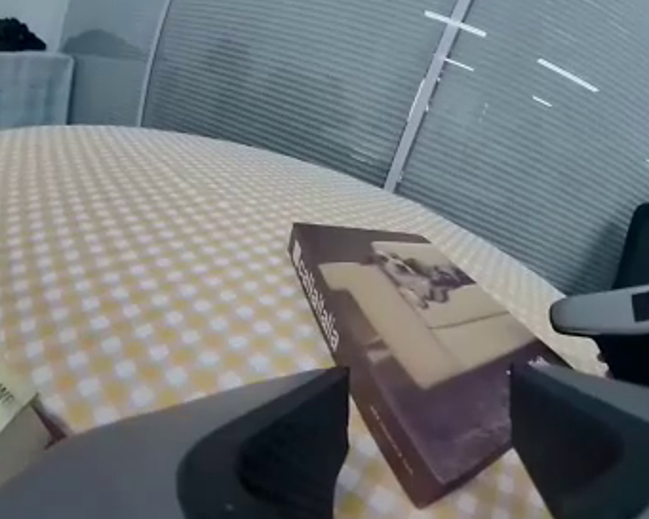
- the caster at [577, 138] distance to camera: not found
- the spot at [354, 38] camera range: 27.4 in
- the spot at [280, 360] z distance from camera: 7.3 in
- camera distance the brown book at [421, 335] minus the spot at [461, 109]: -18.5 in
